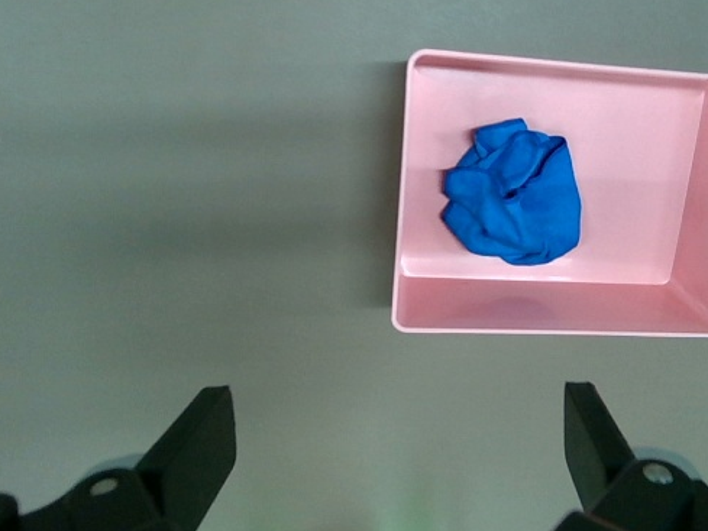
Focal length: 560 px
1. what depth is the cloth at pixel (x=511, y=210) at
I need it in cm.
Roughly 54.1 centimetres
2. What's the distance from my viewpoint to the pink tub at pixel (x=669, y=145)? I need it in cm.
Roughly 57.6 centimetres
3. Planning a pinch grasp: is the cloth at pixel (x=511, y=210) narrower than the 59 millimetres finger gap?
No
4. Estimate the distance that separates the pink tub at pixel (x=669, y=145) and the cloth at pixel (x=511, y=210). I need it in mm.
Roughly 184 millimetres
